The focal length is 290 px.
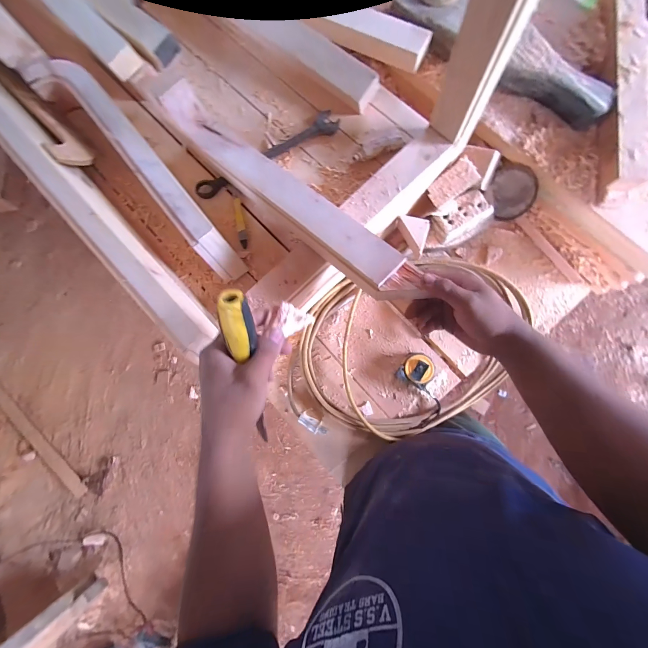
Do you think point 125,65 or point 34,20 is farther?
point 34,20

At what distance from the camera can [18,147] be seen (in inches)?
18.60

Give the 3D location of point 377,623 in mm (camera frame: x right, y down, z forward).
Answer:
(35, 193, 185)

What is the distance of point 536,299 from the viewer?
1.835ft

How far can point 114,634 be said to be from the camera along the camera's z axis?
4.332ft

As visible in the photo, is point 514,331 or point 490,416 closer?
point 514,331

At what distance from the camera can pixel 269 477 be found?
135.2 centimetres

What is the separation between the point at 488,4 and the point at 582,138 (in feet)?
1.140

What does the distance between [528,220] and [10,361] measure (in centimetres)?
233.9

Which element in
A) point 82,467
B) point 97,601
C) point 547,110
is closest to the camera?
point 547,110

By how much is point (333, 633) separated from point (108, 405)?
1.700m

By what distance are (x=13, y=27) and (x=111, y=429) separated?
1507 mm

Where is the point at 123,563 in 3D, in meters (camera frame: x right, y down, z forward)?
(-0.930, 1.112, 1.328)

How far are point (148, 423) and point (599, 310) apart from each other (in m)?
2.297

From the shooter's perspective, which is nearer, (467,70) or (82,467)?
(467,70)

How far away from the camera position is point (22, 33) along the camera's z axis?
576 millimetres

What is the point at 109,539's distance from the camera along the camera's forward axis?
1.343 metres

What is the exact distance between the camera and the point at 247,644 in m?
0.243

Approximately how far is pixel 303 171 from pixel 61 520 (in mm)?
1977

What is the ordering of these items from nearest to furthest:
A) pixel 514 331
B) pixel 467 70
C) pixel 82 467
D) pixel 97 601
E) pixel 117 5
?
pixel 514 331
pixel 467 70
pixel 117 5
pixel 97 601
pixel 82 467

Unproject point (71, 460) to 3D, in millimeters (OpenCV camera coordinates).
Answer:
(-1293, 698, 1466)

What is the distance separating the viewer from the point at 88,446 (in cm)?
146.6

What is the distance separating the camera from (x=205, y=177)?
1.827 ft
